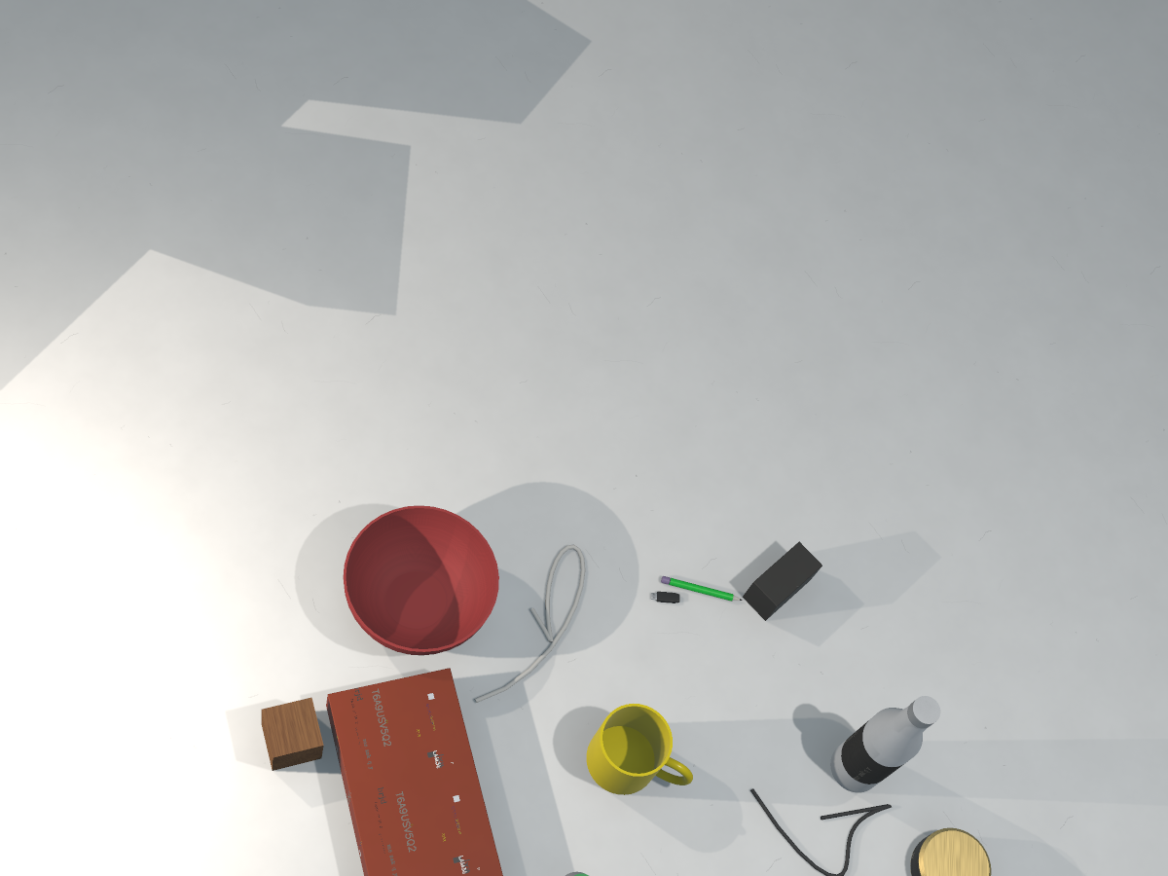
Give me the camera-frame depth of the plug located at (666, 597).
about 6.6ft
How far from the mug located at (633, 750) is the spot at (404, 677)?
about 0.9ft
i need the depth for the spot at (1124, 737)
about 6.7ft
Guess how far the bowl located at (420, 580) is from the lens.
about 6.4ft
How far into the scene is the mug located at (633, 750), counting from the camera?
about 6.3ft
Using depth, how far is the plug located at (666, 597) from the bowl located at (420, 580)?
about 0.9ft
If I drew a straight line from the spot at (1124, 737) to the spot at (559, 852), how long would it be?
about 2.3ft
